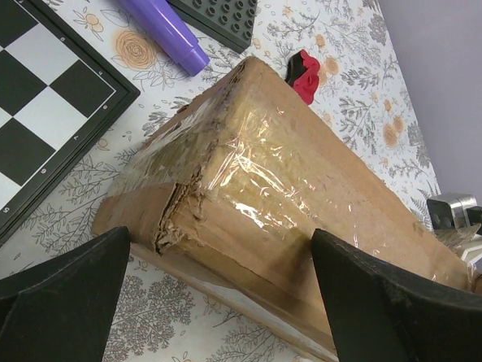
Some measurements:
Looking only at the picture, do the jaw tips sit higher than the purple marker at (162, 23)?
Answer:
no
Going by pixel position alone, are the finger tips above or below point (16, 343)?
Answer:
above
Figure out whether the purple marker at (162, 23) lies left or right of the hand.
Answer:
left
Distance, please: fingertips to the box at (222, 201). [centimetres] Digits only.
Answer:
3
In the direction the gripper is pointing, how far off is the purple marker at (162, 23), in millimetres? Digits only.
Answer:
226
